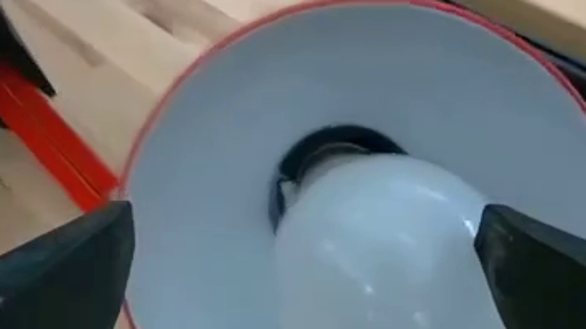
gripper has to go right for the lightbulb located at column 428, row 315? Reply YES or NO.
YES
